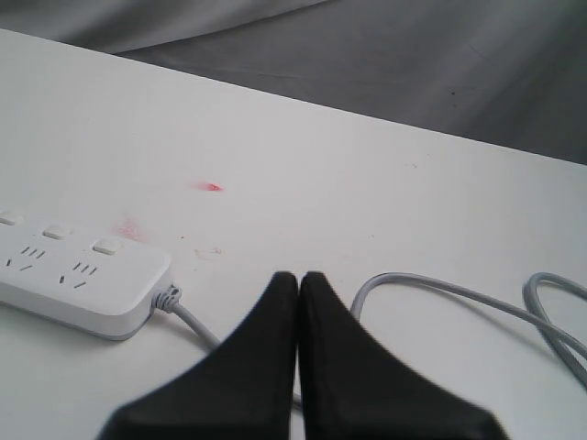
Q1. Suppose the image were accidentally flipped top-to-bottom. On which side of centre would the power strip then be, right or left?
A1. left

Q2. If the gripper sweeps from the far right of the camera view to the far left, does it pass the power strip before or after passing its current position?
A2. after

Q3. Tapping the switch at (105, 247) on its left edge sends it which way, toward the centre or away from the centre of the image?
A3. toward the centre

